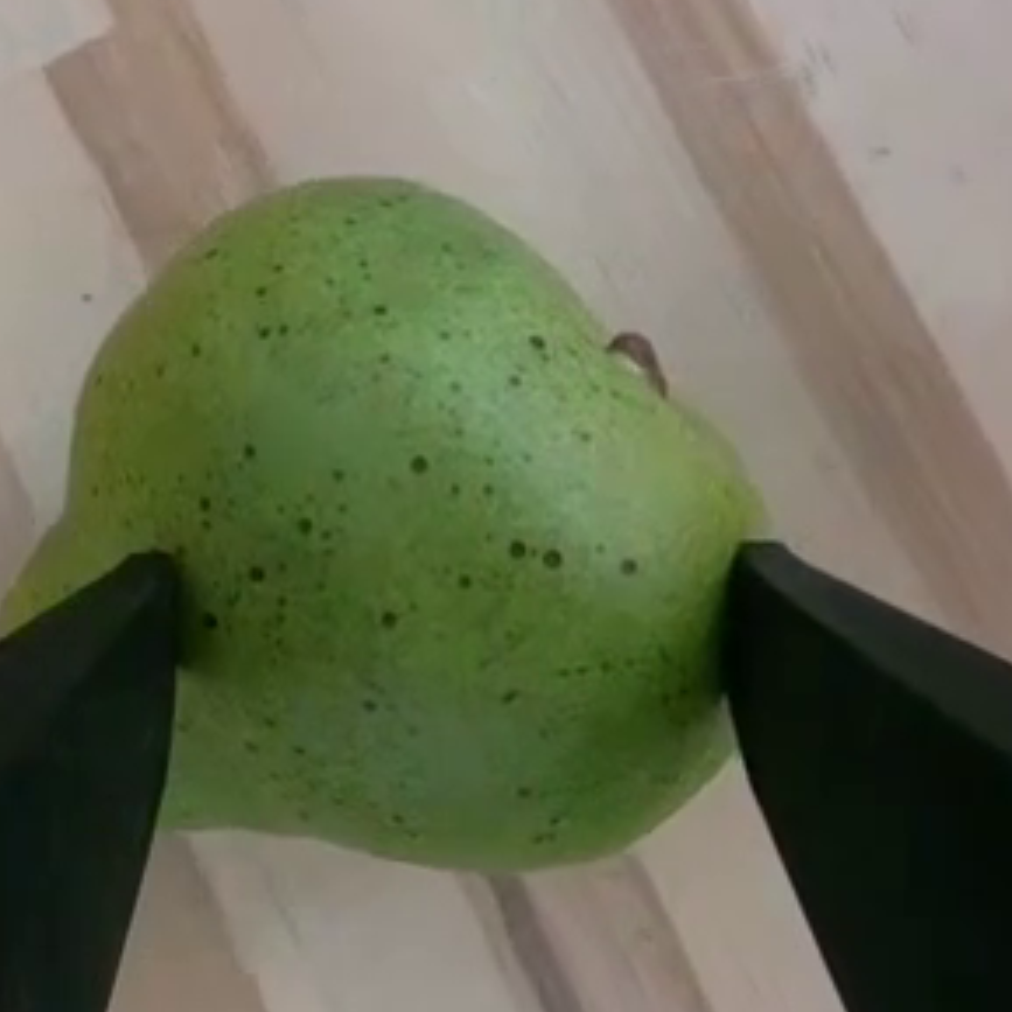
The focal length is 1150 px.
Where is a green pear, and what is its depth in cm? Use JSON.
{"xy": [407, 537], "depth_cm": 10.0}
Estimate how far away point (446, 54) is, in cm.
17.3
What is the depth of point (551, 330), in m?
0.108
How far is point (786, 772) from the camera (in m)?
0.093
